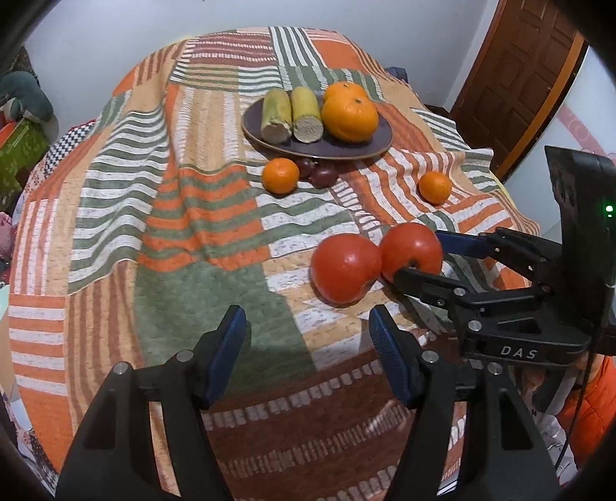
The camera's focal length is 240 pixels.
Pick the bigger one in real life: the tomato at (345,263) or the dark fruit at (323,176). the tomato
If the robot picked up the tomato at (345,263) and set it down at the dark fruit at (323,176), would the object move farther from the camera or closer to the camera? farther
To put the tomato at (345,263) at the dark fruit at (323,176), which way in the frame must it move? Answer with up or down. up
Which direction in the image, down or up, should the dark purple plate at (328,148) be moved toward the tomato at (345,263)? down
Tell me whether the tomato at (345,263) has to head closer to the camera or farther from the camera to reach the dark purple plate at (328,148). farther
